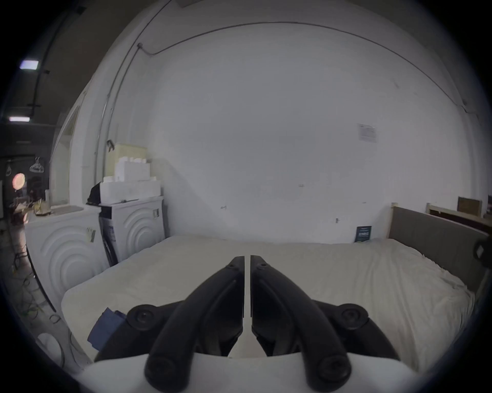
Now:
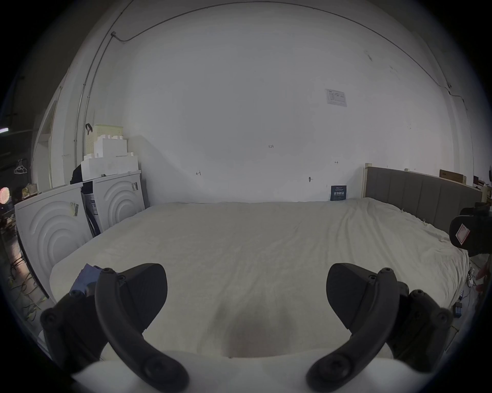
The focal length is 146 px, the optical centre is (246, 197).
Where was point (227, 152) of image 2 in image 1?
[256, 189]
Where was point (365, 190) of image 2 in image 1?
[389, 231]
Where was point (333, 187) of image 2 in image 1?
[358, 228]
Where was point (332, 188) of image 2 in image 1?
[358, 229]
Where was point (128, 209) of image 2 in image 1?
[148, 237]
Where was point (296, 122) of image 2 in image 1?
[327, 160]
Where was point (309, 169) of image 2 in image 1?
[337, 210]
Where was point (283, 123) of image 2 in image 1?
[314, 161]
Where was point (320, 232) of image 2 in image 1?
[348, 286]
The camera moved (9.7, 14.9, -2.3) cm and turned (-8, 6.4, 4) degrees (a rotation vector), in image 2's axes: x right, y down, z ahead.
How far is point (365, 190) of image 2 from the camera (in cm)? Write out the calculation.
Same point in image 1: (389, 231)
Lens distortion: too large to triangulate
Estimated depth ≈ 107.8 cm
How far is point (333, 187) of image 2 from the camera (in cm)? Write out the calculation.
Same point in image 1: (358, 228)
Lens distortion: too large to triangulate
Estimated depth ≈ 119.7 cm
